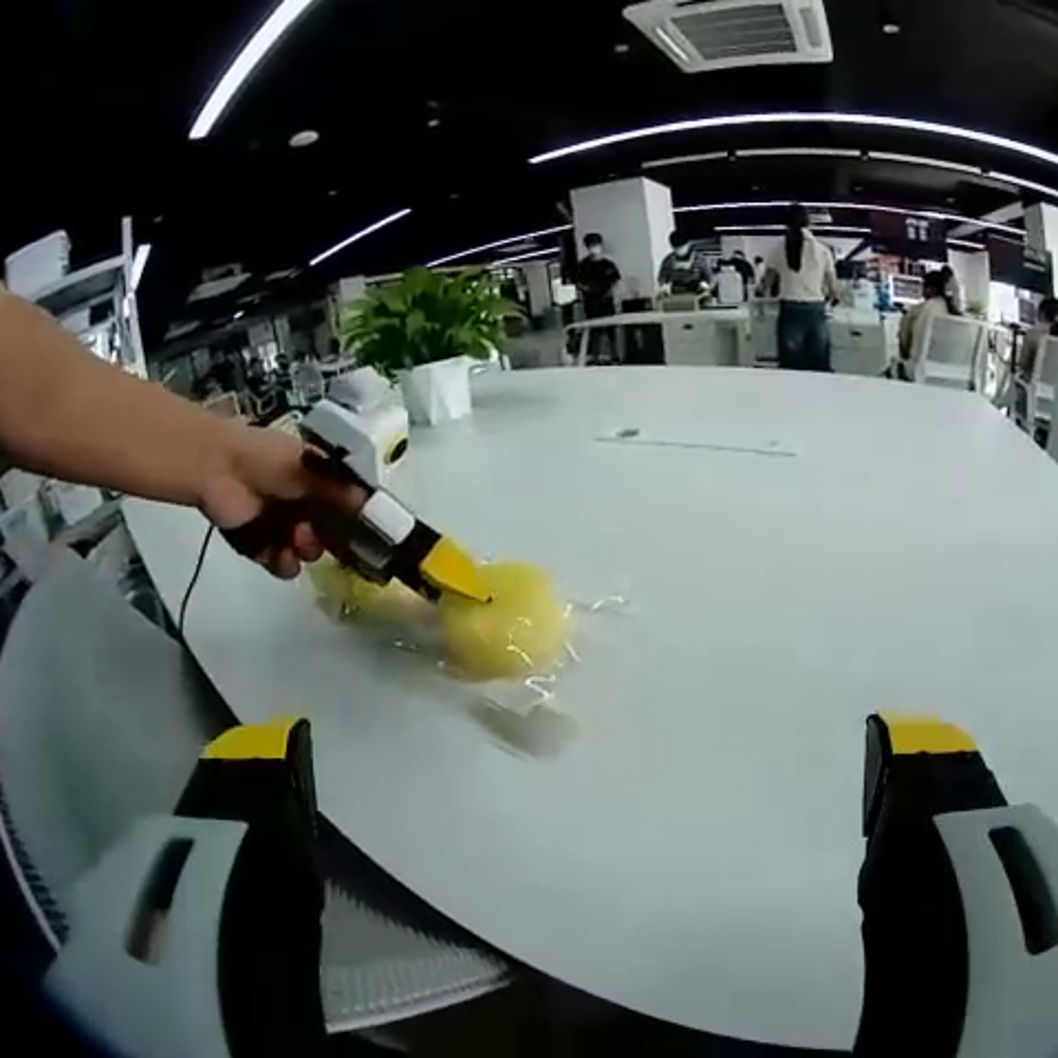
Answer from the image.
In this wrist-camera image, is the round yellow block at pixel (505, 638) closer to the camera than the potted plant or farther from it?
Answer: closer
Would a robot that picked up the round yellow block at pixel (505, 638) and carried it to the white strip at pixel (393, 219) need to move it farther from the camera or closer to the camera?
Answer: farther
Suppose the fingers open to 30 millimetres. Is the round yellow block at pixel (505, 638) too wide to slip between them? Reply YES or NO.
Answer: YES
To land on the round yellow block at pixel (505, 638), should the potted plant move up or down on screen?
Answer: down
